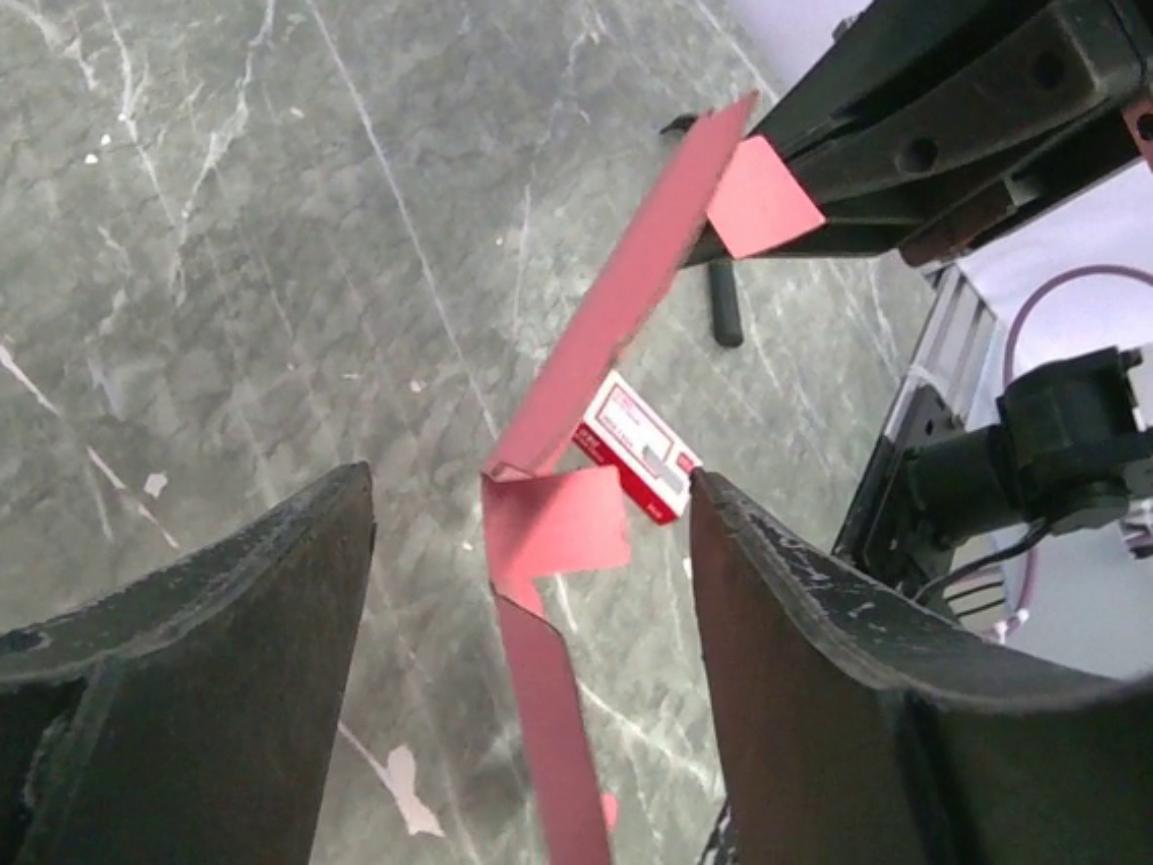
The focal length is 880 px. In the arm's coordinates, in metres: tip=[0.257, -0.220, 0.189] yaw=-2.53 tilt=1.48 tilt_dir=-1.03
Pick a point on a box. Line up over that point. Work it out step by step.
Box: at (623, 436)
Where the gripper would land: (202, 681)
Error right in the picture ≈ 0.158 m
Error up in the picture ≈ 0.132 m
Picture right, in the arm's axes = (cos(yaw), sin(yaw)) = (cos(-2.53), sin(-2.53)) = (-0.819, -0.574)
Picture up, in the arm's axes = (-sin(yaw), cos(yaw)) = (0.574, -0.819)
Move = error right × picture right + error up × picture up = 0.158 × (-0.819, -0.574) + 0.132 × (0.574, -0.819) = (-0.054, -0.199) m
Goal = tip + move = (0.257, -0.220) + (-0.054, -0.199) = (0.203, -0.419) m
Length of the move = √((-0.054)² + (-0.199)²) = 0.206 m
Lined up already (within 0.02 m)? 0.206 ≥ 0.02, so no
